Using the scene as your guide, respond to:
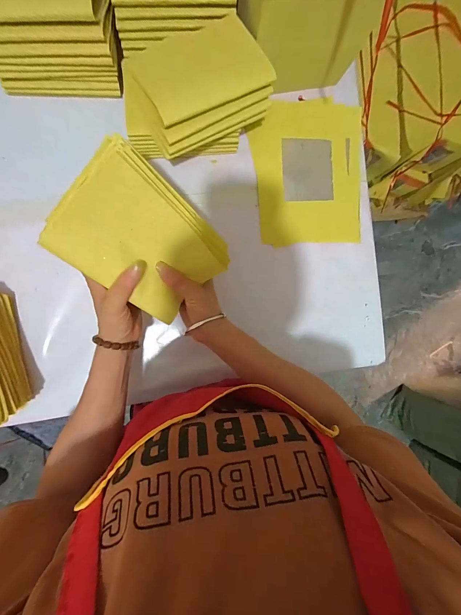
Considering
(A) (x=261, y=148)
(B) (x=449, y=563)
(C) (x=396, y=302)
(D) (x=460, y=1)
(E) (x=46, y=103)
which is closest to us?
(B) (x=449, y=563)

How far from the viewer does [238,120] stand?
15.36 inches

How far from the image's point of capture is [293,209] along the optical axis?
47.7 centimetres

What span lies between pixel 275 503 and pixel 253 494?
0.046 ft

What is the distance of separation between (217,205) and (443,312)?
1651mm

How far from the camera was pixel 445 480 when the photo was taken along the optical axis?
47.65 inches

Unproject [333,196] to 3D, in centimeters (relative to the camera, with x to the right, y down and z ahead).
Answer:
(17.9, -19.2, 48.8)

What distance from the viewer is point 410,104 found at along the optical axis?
825 millimetres

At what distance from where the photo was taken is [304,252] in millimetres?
473

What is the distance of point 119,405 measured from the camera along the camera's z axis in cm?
33.9

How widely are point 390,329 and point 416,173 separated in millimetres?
801

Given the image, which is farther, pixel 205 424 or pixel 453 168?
pixel 453 168

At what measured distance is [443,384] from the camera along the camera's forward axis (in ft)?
4.68

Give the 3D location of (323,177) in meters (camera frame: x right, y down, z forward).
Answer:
(0.160, -0.223, 0.484)

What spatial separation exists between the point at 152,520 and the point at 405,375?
1688mm

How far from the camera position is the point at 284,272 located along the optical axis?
1.577 feet

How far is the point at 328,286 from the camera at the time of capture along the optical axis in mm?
481

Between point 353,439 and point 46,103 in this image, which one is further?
point 46,103

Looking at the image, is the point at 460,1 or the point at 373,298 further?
the point at 460,1

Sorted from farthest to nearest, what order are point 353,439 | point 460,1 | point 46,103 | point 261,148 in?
point 460,1, point 46,103, point 261,148, point 353,439

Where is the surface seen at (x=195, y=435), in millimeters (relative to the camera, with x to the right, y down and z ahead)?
(-27, 98, 218)

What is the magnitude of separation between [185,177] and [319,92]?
0.940 ft

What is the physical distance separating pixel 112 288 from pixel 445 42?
121.2 cm
